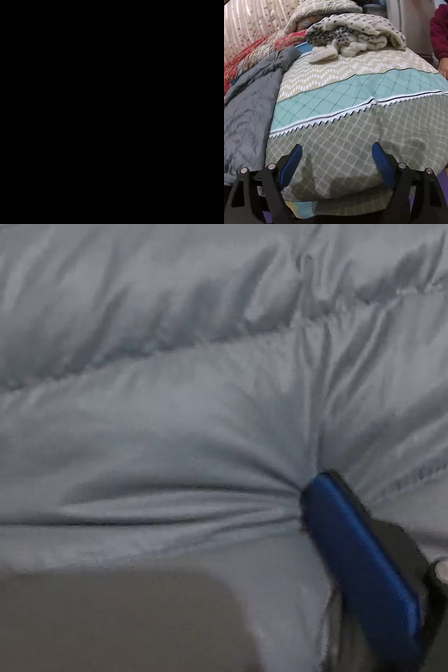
<question>How far away does point (155, 499) sit from the point where this was shot, in mm? Roughly is fine. Number only.</question>
<answer>96</answer>
<question>Can you tell how far the grey quilted jacket located at (100, 305) is from the camera, in mm? Roughly is fine. Number only.</question>
<answer>93</answer>
<question>Can you measure the grey quilted jacket located at (100, 305) to point (100, 630), in mm? Roughly is fine. Number only.</question>
<answer>70</answer>
<question>distance point (232, 512) and point (169, 266)
I need it in mm. Roughly is fine. Number only.</question>
<answer>59</answer>
